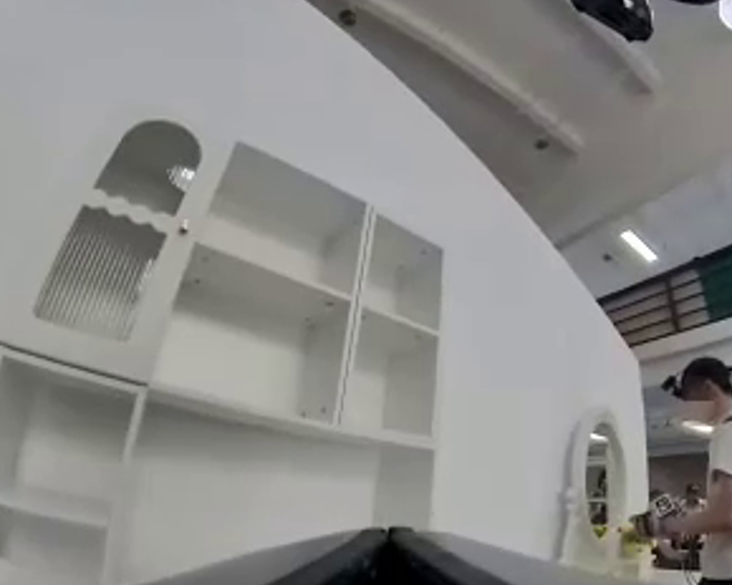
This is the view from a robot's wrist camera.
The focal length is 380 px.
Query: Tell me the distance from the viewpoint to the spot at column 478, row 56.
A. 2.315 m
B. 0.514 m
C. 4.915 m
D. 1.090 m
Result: C. 4.915 m
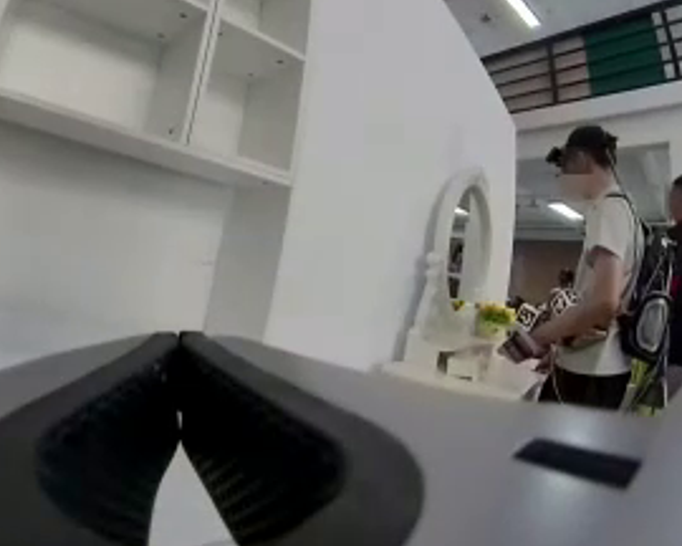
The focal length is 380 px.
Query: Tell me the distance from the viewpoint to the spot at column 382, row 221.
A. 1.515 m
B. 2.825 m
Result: A. 1.515 m
